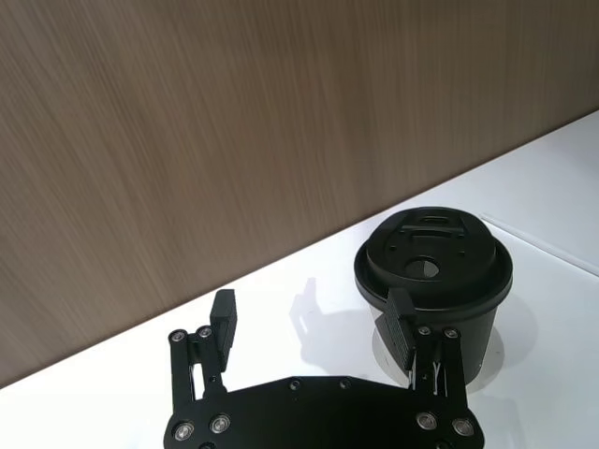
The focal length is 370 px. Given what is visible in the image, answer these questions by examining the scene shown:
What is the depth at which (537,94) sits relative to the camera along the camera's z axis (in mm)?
523

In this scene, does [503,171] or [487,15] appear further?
[503,171]

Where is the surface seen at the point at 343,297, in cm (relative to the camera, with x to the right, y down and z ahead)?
(4.2, 6.8, 34.8)

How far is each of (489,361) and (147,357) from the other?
28.5 cm

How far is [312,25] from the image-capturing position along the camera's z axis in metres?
0.34

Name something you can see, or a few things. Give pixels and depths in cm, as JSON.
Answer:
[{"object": "cup", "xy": [432, 282], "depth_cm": 18.7}]

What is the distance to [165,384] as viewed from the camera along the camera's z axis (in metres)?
0.31

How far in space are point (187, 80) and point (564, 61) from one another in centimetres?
53.1

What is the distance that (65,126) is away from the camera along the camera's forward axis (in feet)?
0.94

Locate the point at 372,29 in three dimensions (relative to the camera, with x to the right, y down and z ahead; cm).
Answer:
(7.6, -20.0, 37.2)

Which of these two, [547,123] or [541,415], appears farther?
[547,123]

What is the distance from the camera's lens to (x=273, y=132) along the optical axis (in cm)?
36.6

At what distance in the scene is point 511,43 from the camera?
46.2 cm

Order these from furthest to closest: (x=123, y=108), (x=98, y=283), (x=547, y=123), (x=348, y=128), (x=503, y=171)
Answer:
1. (x=547, y=123)
2. (x=503, y=171)
3. (x=348, y=128)
4. (x=98, y=283)
5. (x=123, y=108)

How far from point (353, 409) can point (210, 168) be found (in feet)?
0.92

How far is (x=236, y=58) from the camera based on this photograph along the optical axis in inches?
12.78

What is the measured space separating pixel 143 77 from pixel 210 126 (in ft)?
0.22

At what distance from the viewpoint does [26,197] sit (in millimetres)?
292
